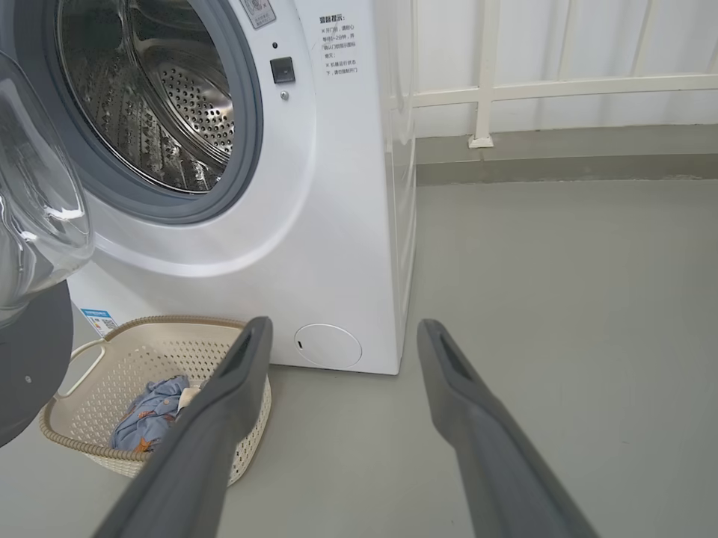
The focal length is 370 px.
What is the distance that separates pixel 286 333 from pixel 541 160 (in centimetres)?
87.9

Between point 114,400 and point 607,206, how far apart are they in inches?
44.13

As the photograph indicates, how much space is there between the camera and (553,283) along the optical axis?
737 mm

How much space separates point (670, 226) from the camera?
849 mm

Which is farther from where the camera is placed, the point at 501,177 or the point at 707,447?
the point at 501,177

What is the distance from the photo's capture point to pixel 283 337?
560 mm

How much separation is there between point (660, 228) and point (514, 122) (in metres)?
0.51

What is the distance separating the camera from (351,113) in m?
0.34

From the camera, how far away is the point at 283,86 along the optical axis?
349 millimetres

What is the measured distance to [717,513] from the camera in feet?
1.32

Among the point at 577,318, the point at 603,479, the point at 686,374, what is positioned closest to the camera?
the point at 603,479

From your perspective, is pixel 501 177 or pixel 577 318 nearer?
pixel 577 318

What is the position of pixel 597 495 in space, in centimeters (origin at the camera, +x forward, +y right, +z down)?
(43.4, 27.1, 25.9)

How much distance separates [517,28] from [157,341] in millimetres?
1120

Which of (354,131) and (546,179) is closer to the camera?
(354,131)

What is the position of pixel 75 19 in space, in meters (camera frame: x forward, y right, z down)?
(0.425, -0.355, -0.314)

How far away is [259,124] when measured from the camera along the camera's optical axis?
14.93 inches

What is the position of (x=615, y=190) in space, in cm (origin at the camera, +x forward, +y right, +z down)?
(101.2, 67.1, -20.5)

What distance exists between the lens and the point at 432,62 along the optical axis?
1033 millimetres

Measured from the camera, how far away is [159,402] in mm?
513

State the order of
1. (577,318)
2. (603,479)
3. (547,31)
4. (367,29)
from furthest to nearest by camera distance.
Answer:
(547,31) → (577,318) → (603,479) → (367,29)

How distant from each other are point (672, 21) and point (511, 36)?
0.37 metres

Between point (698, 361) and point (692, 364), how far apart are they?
0.01m
